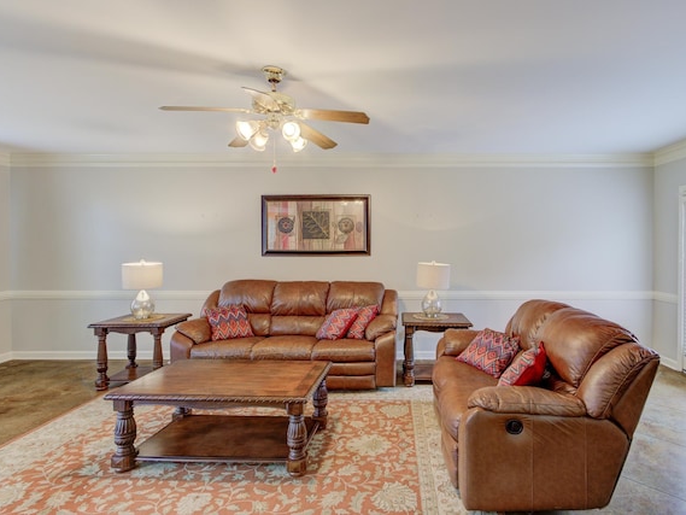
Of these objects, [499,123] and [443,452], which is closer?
[443,452]

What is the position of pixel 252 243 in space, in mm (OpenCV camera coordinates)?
(-1148, -184, 5210)

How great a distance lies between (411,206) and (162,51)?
3.37 metres

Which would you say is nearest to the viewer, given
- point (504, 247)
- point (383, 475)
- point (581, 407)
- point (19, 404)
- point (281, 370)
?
point (581, 407)

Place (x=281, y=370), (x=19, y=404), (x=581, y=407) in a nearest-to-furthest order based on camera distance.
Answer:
(x=581, y=407) → (x=281, y=370) → (x=19, y=404)

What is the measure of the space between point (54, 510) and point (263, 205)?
144 inches

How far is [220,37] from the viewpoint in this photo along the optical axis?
2.29 m

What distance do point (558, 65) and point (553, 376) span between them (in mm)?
1962

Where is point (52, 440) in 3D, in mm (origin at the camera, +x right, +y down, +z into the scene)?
(-2096, 1322, 2954)

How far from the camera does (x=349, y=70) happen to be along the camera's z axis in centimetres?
271

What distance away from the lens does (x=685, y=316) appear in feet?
14.7

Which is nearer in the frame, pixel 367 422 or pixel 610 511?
pixel 610 511

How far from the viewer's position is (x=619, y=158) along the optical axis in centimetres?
498

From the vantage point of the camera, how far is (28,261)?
5174 mm

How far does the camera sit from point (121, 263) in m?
5.24

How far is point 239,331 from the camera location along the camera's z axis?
428 centimetres

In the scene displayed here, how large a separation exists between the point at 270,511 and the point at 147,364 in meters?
3.25

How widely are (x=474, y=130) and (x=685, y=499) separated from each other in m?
3.22

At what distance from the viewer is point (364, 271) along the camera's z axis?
17.0 feet

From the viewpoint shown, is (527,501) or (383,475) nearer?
(527,501)

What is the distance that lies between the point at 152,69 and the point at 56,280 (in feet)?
12.4

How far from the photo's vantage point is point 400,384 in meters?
4.18

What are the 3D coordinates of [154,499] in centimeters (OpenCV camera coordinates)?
(-104, 134, 227)
